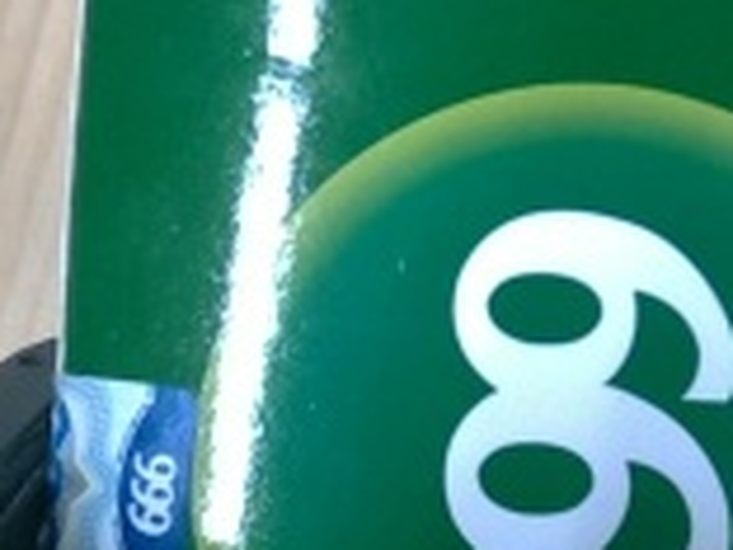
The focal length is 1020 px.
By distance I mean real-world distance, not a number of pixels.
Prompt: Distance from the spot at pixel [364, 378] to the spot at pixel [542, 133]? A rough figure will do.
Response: About 0.02 meters

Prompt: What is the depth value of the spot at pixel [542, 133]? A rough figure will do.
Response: About 0.07 meters

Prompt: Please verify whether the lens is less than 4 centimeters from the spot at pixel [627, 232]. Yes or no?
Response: No

